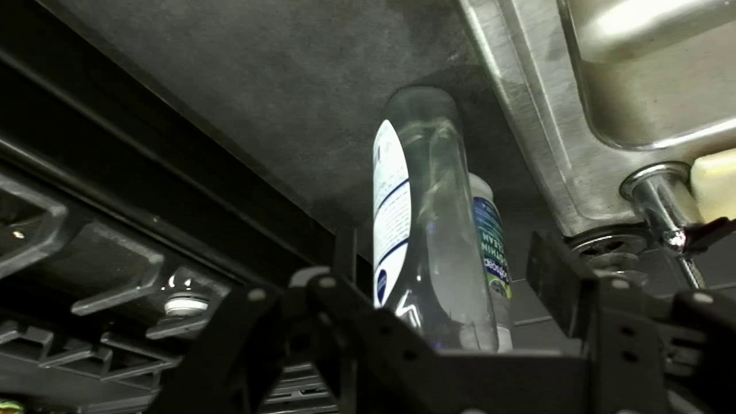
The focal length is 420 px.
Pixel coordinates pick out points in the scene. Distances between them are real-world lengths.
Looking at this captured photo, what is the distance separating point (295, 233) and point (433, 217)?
0.17 m

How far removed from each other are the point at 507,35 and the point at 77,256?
0.39 metres

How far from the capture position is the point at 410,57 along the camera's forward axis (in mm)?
240

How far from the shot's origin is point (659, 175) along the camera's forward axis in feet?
0.99

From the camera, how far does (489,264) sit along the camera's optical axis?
10.78 inches

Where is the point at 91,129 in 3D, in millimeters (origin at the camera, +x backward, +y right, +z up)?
(-221, -145, 41)

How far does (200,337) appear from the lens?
0.10m

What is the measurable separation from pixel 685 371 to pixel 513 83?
176 millimetres

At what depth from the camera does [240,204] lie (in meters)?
0.30

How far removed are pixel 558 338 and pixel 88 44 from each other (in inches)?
18.04

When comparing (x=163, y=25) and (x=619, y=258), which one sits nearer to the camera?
(x=163, y=25)

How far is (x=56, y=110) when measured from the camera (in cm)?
20.8

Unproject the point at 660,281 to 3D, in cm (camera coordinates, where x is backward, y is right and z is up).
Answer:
(-37.5, 25.9, -6.6)

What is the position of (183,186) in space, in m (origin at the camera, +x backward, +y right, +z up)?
(-0.261, -0.115, 0.013)

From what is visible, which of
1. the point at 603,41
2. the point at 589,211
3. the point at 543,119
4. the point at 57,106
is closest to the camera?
the point at 57,106

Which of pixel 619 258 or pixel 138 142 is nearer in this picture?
pixel 138 142

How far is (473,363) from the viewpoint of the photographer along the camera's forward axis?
91 mm

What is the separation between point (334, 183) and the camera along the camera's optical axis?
0.33 m

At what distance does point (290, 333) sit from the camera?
0.11 m

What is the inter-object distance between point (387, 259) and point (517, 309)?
0.32m

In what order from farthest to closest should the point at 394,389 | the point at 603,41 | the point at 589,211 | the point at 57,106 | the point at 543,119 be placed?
the point at 589,211
the point at 543,119
the point at 603,41
the point at 57,106
the point at 394,389

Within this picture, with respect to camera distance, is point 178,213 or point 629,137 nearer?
point 178,213

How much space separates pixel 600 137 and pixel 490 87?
8.9 centimetres
